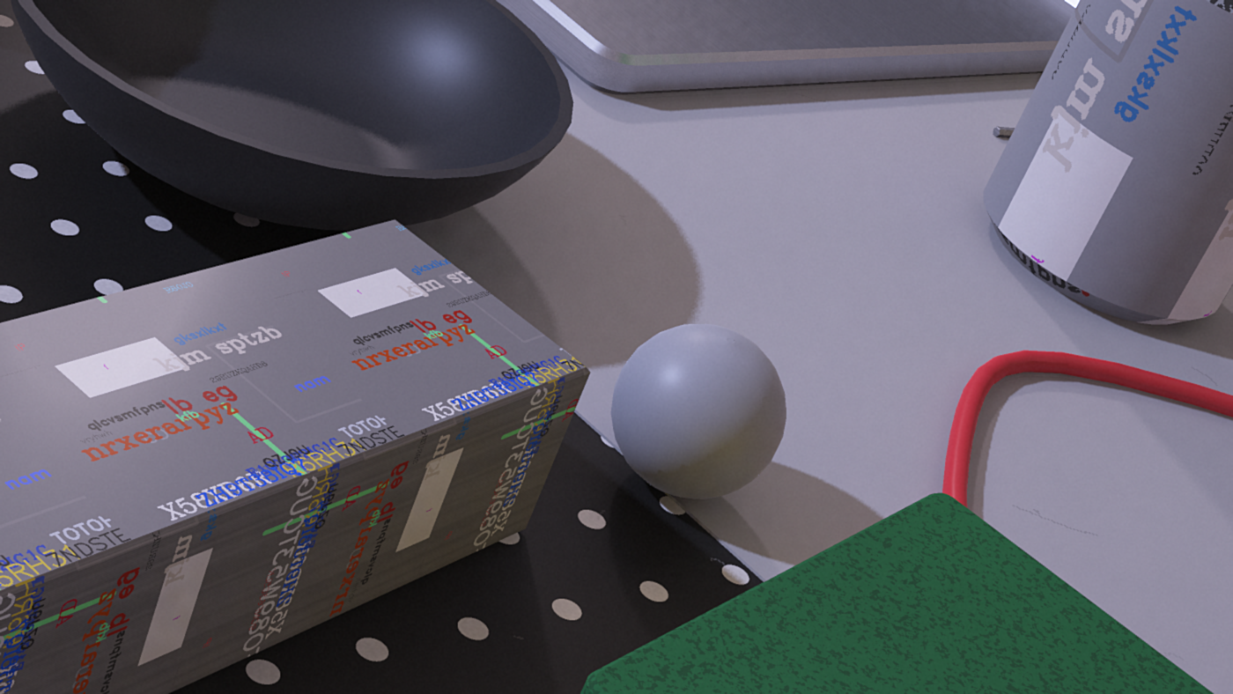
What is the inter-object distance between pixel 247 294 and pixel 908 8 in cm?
35.8

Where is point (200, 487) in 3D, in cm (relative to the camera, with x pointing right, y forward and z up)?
(-5.9, 30.0, -2.0)

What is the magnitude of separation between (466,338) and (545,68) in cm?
13.1

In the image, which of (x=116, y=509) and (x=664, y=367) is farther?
(x=664, y=367)

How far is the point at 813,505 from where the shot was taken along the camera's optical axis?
1.384 feet

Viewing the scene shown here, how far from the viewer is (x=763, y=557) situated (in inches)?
15.78

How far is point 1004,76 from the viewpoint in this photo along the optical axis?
0.671 meters

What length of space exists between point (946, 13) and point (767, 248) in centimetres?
18.6

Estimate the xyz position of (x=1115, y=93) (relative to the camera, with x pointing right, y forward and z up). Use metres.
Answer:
(0.123, 0.521, 0.062)

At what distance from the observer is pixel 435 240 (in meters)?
0.457

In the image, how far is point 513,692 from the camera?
0.344 meters

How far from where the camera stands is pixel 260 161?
397mm

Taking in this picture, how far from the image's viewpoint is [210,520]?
0.972ft

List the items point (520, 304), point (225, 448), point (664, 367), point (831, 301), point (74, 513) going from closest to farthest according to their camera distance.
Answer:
point (74, 513) < point (225, 448) < point (664, 367) < point (520, 304) < point (831, 301)

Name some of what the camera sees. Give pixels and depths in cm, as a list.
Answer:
- bowl [310, 99]: 48.2 cm

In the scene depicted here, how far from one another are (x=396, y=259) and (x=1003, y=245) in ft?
0.777

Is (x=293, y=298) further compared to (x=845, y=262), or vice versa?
(x=845, y=262)

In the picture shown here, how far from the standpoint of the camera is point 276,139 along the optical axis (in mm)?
461
